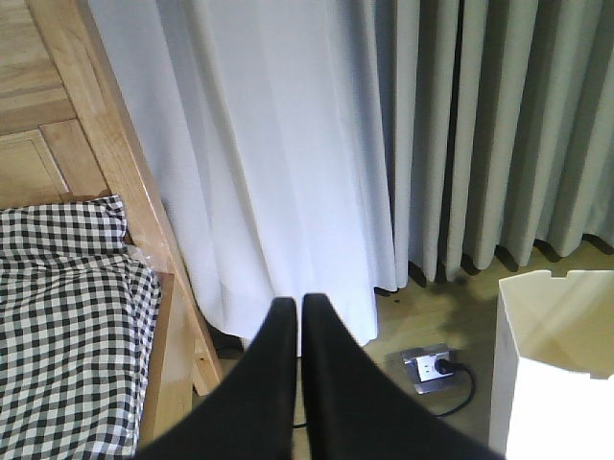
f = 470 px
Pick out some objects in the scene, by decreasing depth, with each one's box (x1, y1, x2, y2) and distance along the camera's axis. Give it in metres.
1. metal floor socket: [400, 343, 459, 394], 1.173 m
2. black plug: [434, 358, 462, 375], 1.154 m
3. white curtain: [393, 0, 614, 287], 1.145 m
4. white curtain: [90, 0, 396, 343], 0.906 m
5. wooden bed frame: [0, 0, 222, 446], 0.789 m
6. checkered cloth: [0, 196, 160, 459], 0.699 m
7. white box: [489, 270, 614, 460], 0.627 m

